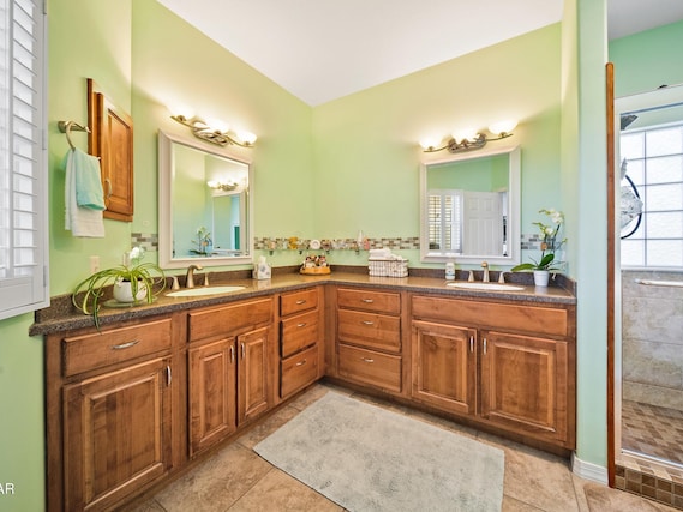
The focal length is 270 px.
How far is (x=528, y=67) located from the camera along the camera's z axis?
215cm

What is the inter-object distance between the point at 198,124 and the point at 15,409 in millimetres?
1935

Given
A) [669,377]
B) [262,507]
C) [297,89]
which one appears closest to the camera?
[262,507]

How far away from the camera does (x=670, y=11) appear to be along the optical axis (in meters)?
1.70

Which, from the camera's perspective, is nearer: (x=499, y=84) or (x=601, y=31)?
(x=601, y=31)

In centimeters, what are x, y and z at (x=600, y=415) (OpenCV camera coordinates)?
(135, 83, 139)

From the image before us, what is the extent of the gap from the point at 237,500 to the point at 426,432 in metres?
1.18

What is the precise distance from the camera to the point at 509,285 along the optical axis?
2035 mm

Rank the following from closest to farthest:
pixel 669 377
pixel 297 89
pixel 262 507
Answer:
pixel 262 507 < pixel 669 377 < pixel 297 89

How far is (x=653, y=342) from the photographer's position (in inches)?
77.9

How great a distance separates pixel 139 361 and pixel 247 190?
167 centimetres

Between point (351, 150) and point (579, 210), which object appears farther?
point (351, 150)

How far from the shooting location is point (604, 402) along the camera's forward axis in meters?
1.39

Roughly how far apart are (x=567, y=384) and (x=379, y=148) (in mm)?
2447

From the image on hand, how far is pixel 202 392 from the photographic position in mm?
1503

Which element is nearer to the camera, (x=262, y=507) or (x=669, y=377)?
(x=262, y=507)

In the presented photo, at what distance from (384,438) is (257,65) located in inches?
127

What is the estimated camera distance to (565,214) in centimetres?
184

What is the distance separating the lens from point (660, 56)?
5.95 feet

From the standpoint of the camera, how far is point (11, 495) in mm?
928

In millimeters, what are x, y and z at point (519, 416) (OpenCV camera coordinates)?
(1086, 983, 1648)

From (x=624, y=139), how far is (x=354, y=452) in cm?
299

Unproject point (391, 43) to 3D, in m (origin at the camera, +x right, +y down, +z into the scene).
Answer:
(0.41, -1.75, 2.23)
